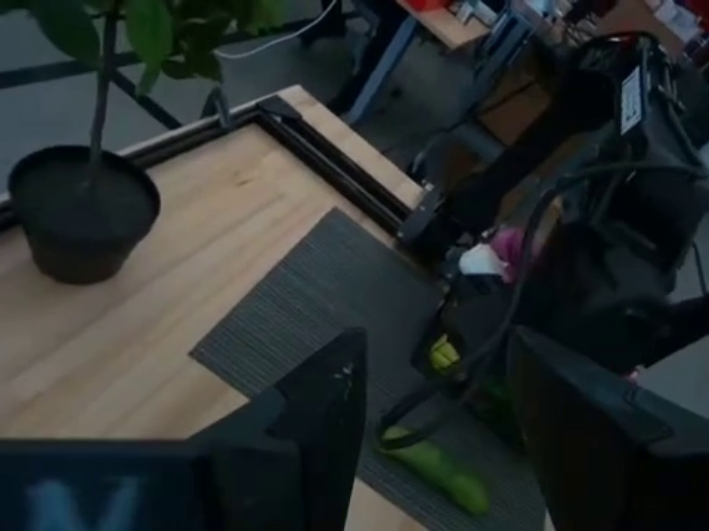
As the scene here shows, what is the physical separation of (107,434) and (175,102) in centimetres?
199.0

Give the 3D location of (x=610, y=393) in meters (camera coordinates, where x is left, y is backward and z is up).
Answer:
(-0.039, -0.069, -0.020)

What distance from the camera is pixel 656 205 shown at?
31.7 centimetres

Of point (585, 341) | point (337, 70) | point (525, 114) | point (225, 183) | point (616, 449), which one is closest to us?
point (616, 449)

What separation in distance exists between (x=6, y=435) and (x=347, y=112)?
254.9cm

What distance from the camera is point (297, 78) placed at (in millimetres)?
2777

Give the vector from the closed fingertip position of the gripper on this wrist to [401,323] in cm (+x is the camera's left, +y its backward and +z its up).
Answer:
(-4.9, -59.2, -6.6)

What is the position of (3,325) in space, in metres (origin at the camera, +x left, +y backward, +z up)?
(0.317, -0.462, -0.054)

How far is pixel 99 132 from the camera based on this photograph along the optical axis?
1.404ft

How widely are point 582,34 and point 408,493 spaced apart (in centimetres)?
226.0

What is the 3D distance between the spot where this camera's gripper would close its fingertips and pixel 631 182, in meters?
0.29

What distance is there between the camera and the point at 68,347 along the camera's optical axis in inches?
18.68

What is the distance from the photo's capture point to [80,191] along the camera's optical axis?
1.577 ft

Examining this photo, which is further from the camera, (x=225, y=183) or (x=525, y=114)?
(x=525, y=114)

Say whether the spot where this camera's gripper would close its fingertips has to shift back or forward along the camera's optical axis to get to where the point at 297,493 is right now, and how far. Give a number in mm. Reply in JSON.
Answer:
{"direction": "back", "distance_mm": 53}

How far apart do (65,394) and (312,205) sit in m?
0.43

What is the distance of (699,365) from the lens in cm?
296.5

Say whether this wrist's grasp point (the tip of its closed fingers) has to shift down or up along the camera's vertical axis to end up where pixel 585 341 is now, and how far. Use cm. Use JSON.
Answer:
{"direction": "down", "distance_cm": 3.1}

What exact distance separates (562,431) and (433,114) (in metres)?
3.44

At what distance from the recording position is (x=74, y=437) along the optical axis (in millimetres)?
432

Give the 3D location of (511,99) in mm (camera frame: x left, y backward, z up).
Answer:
(-823, -2434, 869)

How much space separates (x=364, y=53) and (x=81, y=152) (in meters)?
2.56

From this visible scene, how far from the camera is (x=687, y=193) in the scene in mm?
309

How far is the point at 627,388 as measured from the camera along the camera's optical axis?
71 millimetres

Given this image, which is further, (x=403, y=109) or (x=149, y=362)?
(x=403, y=109)

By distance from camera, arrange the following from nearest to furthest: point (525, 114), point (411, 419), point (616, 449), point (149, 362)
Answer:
point (616, 449)
point (149, 362)
point (411, 419)
point (525, 114)

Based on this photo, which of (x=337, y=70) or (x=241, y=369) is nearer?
(x=241, y=369)
